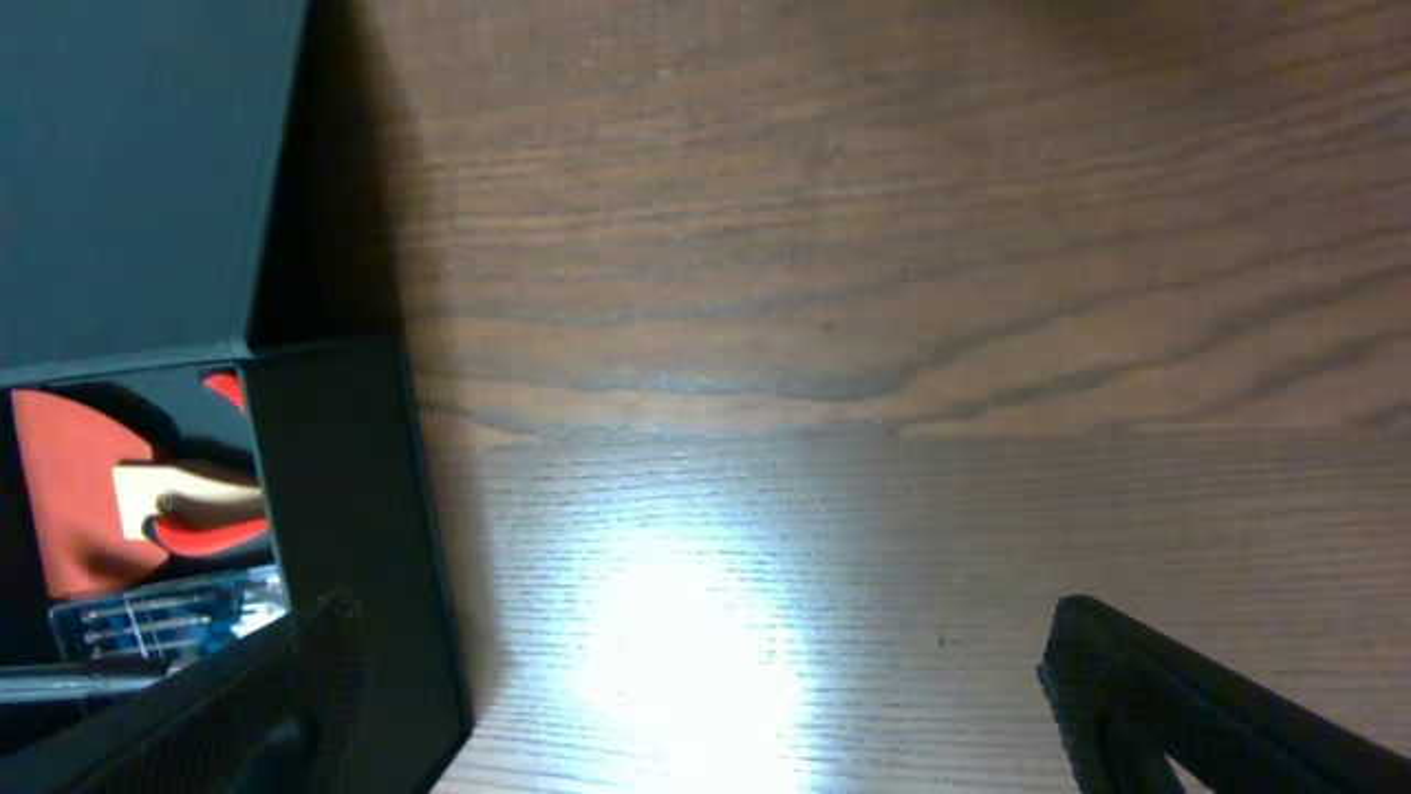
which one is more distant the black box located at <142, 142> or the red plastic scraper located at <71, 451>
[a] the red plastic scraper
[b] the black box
a
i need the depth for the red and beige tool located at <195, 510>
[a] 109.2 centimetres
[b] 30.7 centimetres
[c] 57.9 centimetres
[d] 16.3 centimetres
b
